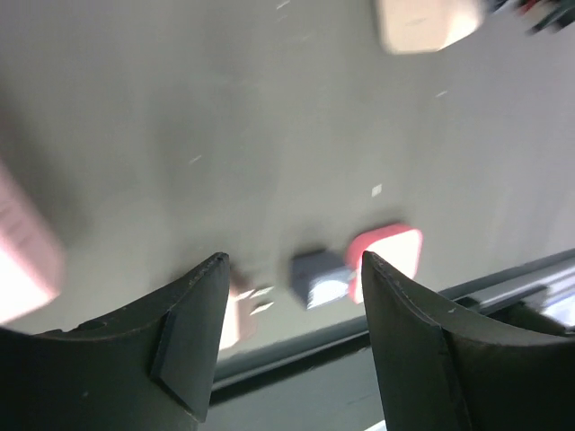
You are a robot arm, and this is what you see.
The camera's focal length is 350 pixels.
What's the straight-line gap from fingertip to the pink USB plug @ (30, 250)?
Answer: approximately 10.4 cm
